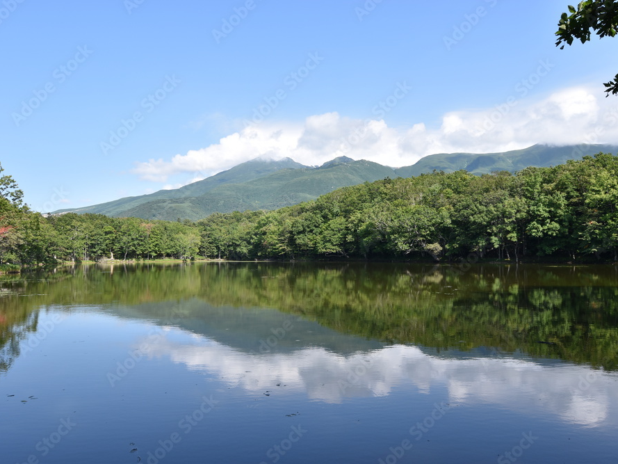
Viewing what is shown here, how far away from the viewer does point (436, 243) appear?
67.1 meters

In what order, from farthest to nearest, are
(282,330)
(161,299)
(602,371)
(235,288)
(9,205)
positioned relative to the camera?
(9,205) → (235,288) → (161,299) → (282,330) → (602,371)

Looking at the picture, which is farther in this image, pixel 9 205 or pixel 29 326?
pixel 9 205

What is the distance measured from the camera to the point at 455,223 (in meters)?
66.2

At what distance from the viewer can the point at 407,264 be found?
222 feet

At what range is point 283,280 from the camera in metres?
44.5

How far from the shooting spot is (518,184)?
62.5 m

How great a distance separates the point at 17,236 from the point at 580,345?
5056 cm

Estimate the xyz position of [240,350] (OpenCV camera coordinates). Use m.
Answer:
(-2.14, 3.71, 14.32)

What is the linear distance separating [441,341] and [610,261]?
153 feet

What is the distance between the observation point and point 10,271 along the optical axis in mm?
57116

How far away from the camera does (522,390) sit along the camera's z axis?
9873 millimetres

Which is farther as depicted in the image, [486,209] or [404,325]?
[486,209]

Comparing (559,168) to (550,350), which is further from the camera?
(559,168)

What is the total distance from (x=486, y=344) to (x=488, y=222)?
49.8 m

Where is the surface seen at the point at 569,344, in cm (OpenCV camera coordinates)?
(800, 345, 1376)

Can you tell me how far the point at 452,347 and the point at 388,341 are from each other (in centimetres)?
209

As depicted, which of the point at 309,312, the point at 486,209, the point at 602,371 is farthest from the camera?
the point at 486,209

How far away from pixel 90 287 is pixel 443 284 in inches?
1106

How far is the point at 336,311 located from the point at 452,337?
768cm

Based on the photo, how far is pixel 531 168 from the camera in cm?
7130

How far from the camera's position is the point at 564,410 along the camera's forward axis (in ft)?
28.8

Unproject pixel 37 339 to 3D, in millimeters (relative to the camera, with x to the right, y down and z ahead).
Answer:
(-9634, 3823, 16515)
